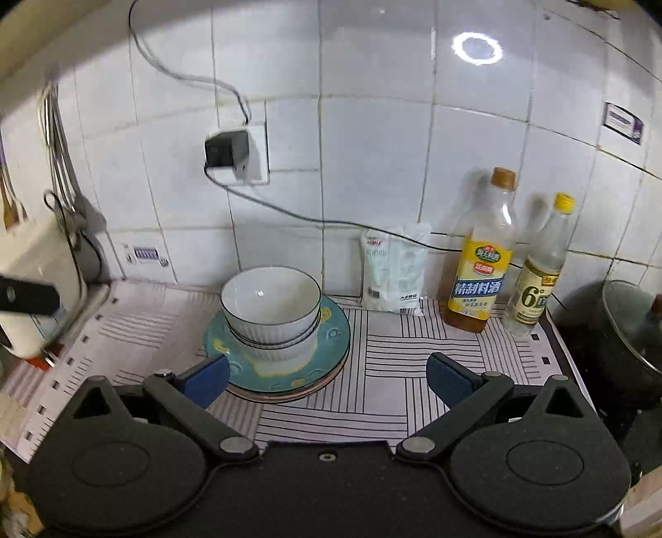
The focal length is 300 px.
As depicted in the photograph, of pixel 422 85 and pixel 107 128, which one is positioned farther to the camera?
pixel 107 128

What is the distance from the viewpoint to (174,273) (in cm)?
57.6

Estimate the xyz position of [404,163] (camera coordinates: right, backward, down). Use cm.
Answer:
(10.6, -40.1, -16.9)

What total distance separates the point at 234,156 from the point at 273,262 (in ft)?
0.720

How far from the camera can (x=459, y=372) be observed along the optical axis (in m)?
0.099

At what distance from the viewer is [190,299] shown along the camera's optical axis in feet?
1.763

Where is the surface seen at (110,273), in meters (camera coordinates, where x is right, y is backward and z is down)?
(-0.524, -0.595, -0.023)

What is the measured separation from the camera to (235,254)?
532mm

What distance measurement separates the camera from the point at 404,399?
0.376 m

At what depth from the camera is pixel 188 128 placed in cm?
39.1

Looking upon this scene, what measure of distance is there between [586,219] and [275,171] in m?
0.543

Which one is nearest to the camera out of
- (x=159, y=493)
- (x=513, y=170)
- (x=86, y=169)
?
(x=159, y=493)

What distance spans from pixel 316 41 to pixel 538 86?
314mm

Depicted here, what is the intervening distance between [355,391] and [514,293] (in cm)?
30.5

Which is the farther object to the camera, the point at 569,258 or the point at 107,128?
the point at 569,258

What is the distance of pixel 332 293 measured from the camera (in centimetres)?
55.9

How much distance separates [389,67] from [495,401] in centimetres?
39.7

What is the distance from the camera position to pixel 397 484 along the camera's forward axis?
0.150 ft

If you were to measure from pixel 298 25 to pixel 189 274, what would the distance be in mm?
489

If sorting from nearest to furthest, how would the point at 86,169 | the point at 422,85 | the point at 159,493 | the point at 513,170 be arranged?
the point at 159,493, the point at 422,85, the point at 513,170, the point at 86,169

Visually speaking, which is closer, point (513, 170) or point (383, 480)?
point (383, 480)

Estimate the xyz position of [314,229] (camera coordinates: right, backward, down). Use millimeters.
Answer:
(-25, -485, -87)

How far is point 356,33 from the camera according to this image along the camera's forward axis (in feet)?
0.959
